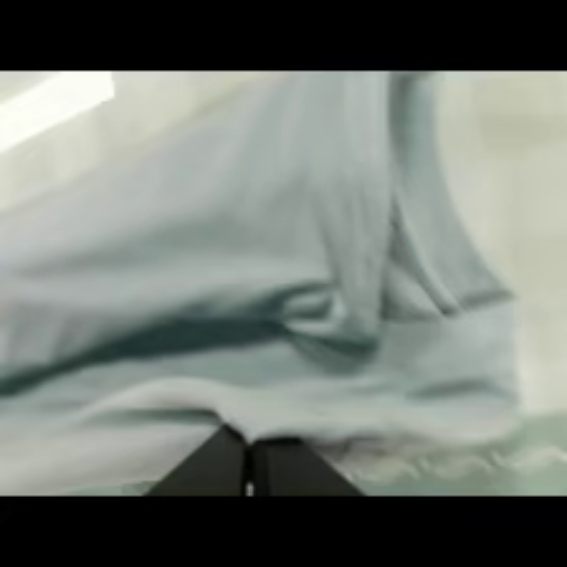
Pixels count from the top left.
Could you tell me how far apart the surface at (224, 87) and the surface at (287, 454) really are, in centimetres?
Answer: approx. 27.0 centimetres
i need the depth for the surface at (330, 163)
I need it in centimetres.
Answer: approx. 31.9 centimetres
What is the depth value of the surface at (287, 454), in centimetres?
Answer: approx. 15.6 centimetres
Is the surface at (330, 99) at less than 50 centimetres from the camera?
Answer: yes
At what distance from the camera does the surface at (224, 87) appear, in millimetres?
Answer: approx. 357 millimetres
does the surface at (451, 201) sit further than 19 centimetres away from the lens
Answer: yes
